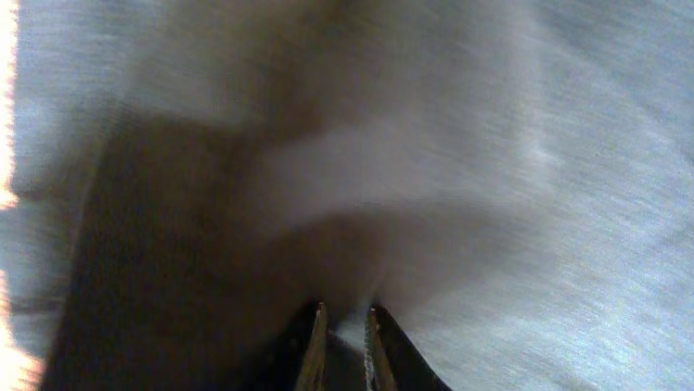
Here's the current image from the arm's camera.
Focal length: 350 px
Can you measure the point at (88, 155) to the point at (376, 199)?
(A) 160 millimeters
(B) 41 millimeters
(C) 81 millimeters
(D) 318 millimeters
(C) 81 millimeters

Estimate depth: the point at (88, 155).
(A) 58 millimeters
(B) 97 millimeters
(C) 162 millimeters
(D) 35 millimeters
(B) 97 millimeters

Checking: how far is the point at (376, 199) from my camera right now?
(A) 183 millimeters
(B) 96 millimeters
(C) 350 millimeters
(B) 96 millimeters

Please give distance of the point at (540, 43) from the point at (180, 342).
(A) 475 millimeters
(B) 249 millimeters
(C) 131 millimeters
(D) 68 millimeters
(C) 131 millimeters

Depth to the point at (421, 300), please.
(A) 286 millimeters
(B) 175 millimeters
(C) 468 millimeters
(D) 107 millimeters
(D) 107 millimeters

How much extra depth does the point at (180, 342) have over the point at (148, 34)?
(A) 5 millimeters
(B) 8 millimeters
(C) 27 millimeters
(D) 15 millimeters
(C) 27 millimeters

